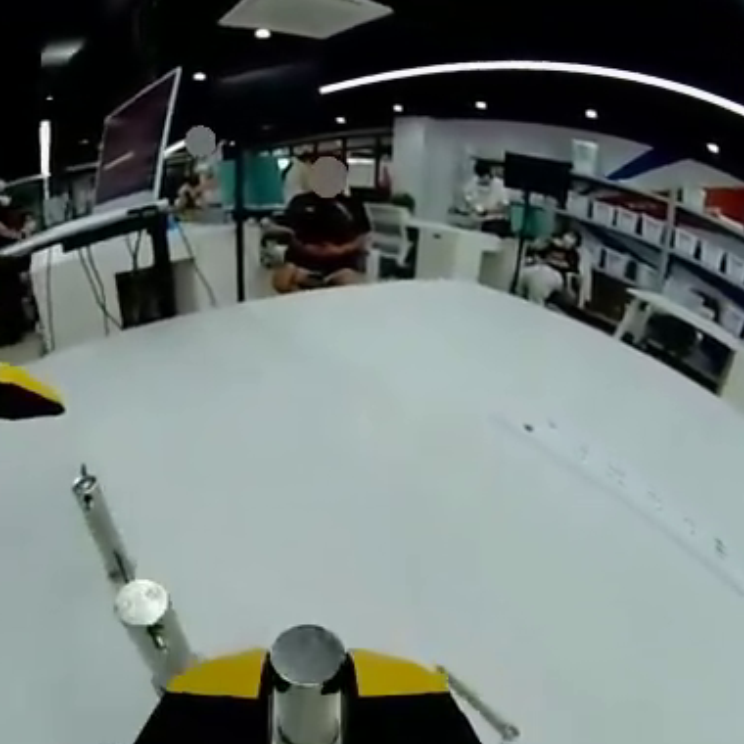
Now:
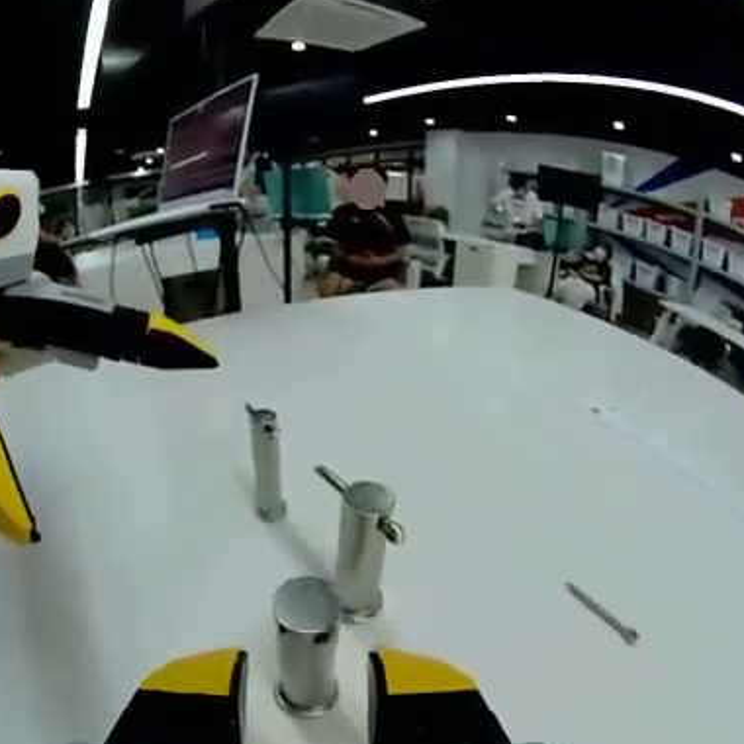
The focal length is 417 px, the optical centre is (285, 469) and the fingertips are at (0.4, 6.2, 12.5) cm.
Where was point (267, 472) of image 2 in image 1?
[105, 536]
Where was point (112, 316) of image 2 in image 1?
out of view
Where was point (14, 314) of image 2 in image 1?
out of view
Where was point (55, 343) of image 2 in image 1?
out of view
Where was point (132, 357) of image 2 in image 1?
out of view
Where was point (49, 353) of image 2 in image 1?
out of view
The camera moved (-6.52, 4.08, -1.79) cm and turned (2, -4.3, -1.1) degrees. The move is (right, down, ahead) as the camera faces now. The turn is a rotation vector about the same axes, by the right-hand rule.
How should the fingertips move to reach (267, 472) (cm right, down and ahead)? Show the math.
Match in image 1: (105, 536)
Lens distortion: too large to triangulate
Estimated depth ≈ 21.4 cm
Right of the camera = (x - centre x) · depth / focal length = (267 - 285) · 21.4 / 417 = -0.9 cm
Down from the camera = (y - centre y) · depth / focal length = (472 - 469) · 21.4 / 417 = 0.2 cm
Offset = (right, down, depth) - fingertips = (-0.9, 0.2, 21.4) - (0.4, 6.2, 12.5) = (-1.3, -6.0, 8.9) cm
Between the fingers? no
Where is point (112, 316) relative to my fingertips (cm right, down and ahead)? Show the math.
Match in image 1: out of view, so can't triangulate
Estimated depth ≈ 20.3 cm
Right of the camera ≈ -9.5 cm
Down from the camera ≈ -8.4 cm
Offset = (right, down, depth) - fingertips = (-9.5, -8.4, 20.3) - (0.4, 6.2, 12.5) = (-9.9, -14.6, 7.8) cm
Between the fingers? no
